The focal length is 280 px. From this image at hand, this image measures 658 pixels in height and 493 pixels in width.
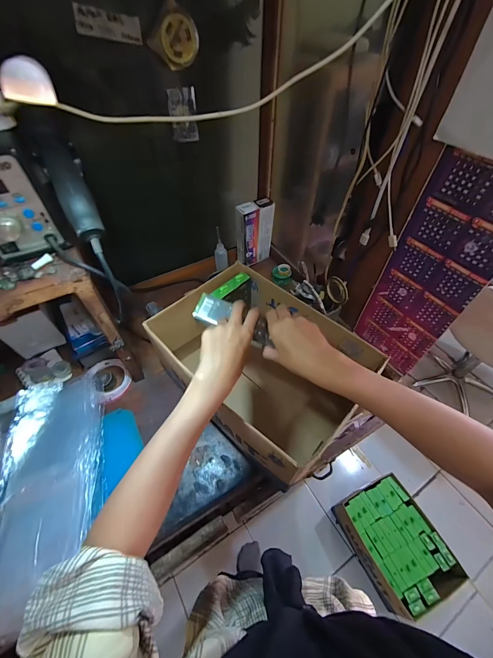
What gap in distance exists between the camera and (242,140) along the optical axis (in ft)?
2.227

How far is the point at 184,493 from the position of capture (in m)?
0.482

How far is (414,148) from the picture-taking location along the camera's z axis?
1.219 feet

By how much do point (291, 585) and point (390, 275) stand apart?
1.677 feet

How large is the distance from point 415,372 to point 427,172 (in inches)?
51.96

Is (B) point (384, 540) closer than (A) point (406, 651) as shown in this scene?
No

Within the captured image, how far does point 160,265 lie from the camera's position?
0.841 m

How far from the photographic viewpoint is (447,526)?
35.79 inches

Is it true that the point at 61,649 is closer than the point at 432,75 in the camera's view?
Yes

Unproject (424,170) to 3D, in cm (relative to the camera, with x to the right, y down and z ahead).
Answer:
(25.0, -22.2, 39.5)

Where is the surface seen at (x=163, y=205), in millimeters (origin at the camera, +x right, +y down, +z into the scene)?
(-236, -349, 797)

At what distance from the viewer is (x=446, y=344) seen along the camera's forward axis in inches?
61.13

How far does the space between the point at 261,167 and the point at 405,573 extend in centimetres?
125.8

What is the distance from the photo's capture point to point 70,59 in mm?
864

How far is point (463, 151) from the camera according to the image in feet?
1.143

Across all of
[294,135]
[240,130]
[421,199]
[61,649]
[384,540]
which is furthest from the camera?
[384,540]

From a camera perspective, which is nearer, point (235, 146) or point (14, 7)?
point (14, 7)

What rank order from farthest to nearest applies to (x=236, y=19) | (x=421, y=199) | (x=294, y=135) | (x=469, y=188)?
(x=294, y=135), (x=236, y=19), (x=421, y=199), (x=469, y=188)

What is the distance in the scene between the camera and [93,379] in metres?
0.591

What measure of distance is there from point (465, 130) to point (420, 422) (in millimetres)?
348

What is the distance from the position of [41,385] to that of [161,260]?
44.5cm

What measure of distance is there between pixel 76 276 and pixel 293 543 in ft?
3.843

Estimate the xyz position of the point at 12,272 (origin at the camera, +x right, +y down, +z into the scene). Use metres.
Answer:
(-0.319, -0.078, 0.384)
